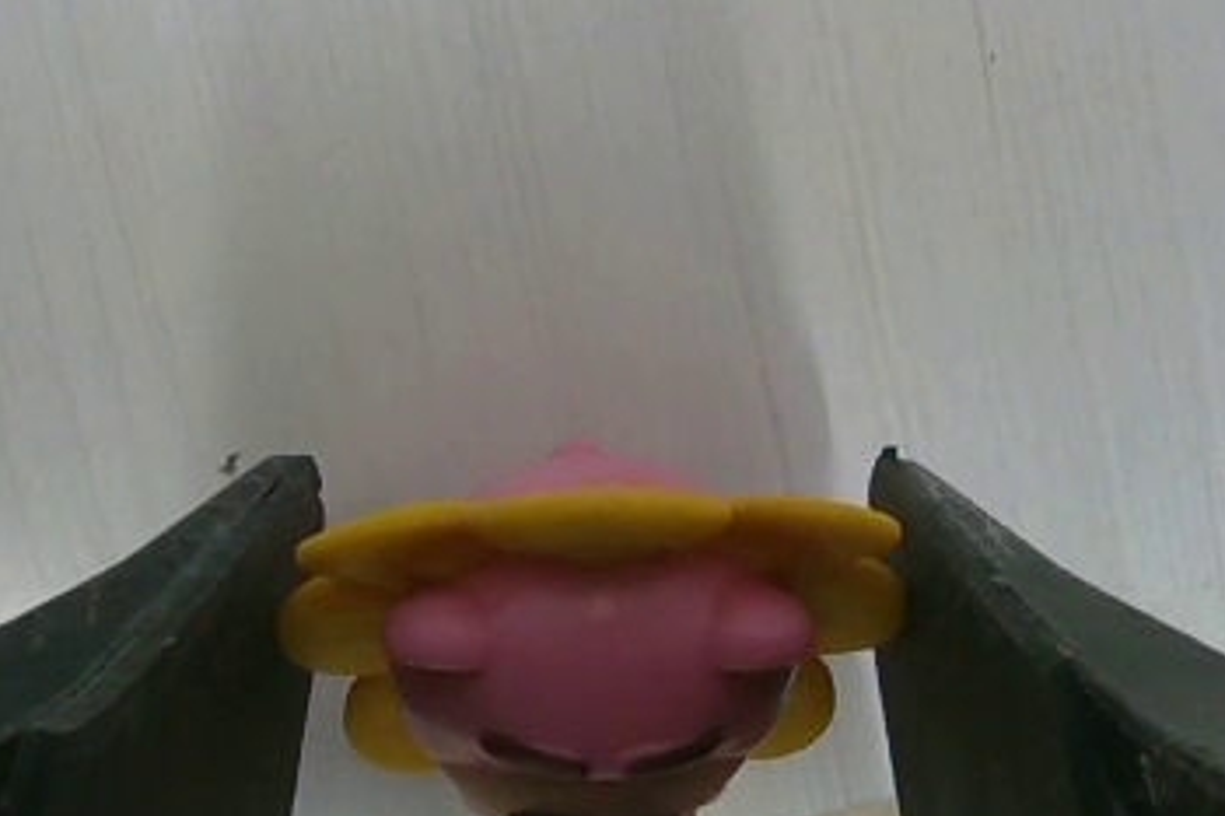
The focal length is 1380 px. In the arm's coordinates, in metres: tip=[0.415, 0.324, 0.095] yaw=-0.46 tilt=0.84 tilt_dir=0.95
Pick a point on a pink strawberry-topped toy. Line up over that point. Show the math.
Pink strawberry-topped toy: pixel (586, 635)
Spot straight below the gripper: (596, 488)
Gap right in the picture: about -0.007 m
Gap up in the picture: about -0.006 m
Picture right, in the arm's axes = (cos(yaw), sin(yaw)) = (cos(-0.46), sin(-0.46)) = (0.896, -0.444)
Picture up, in the arm's axes = (-sin(yaw), cos(yaw)) = (0.444, 0.896)
Move = gap right * picture right + gap up * picture up = -0.007 * (0.896, -0.444) + (-0.006) * (0.444, 0.896) = (-0.009, -0.002) m
Target = tip + move = (0.415, 0.324) + (-0.009, -0.002) = (0.406, 0.322) m
Distance to move = sqrt((-0.009)^2 + (-0.002)^2) = 0.009 m
Lined up to begin with (within 0.02 m)? 0.009 < 0.02, so yes
